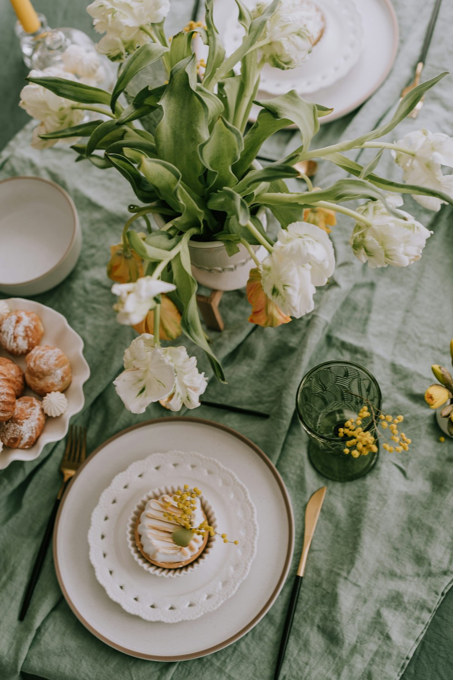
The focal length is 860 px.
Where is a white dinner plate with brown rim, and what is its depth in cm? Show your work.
Position in the image: (210, 622)
Opposite edges: (96, 636), (253, 444)
Apparent size = √((253 − 96)² + (636 − 444)²) = 248 px
Real size ≈ 26.1 cm
Depth = focal length × real size ÷ apparent size = 860 × 26.1 ÷ 248 = 90.5 cm
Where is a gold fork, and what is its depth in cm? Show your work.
Position in the image: (68, 473)
Opposite edges: (20, 619), (81, 428)
Apparent size = √((81 − 20)² + (619 − 428)²) = 201 px
Real size ≈ 22.7 cm
Depth = focal length × real size ÷ apparent size = 860 × 22.7 ÷ 201 = 97.1 cm
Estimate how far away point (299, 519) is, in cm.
92.7
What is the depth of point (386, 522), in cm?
91.1
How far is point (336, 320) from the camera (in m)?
1.00
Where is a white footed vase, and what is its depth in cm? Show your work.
Position in the image: (221, 262)
Opposite edges: (158, 225), (260, 259)
Apparent size = √((260 − 158)² + (259 − 225)²) = 108 px
Real size ≈ 10.8 cm
Depth = focal length × real size ÷ apparent size = 860 × 10.8 ÷ 108 = 86.0 cm
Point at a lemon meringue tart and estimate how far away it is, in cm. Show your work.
Position in the image: (172, 530)
Opposite edges: (151, 564), (197, 489)
Apparent size = √((197 − 151)² + (564 − 489)²) = 88 px
Real size ≈ 8.9 cm
Depth = focal length × real size ÷ apparent size = 860 × 8.9 ÷ 88 = 87.0 cm
